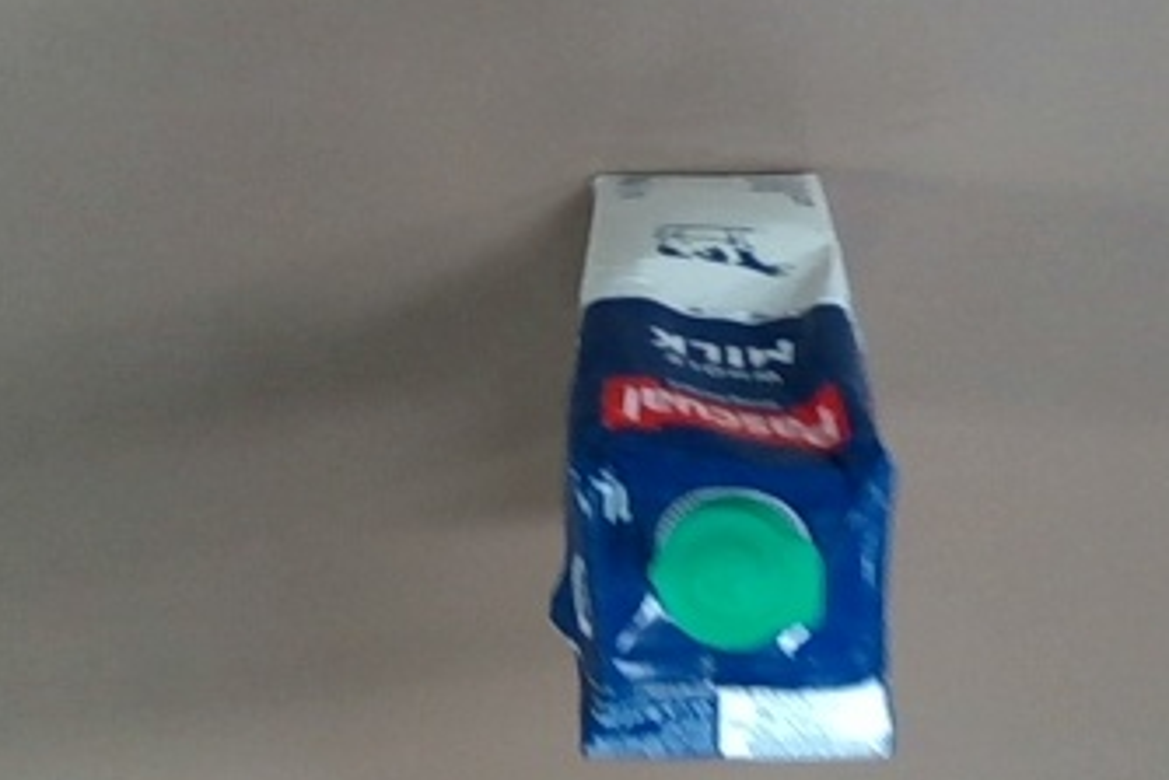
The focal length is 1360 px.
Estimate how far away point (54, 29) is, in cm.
43.3
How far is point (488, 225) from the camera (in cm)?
45.9
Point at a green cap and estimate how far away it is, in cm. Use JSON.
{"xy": [733, 568], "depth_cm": 27.6}
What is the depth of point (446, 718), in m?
0.536
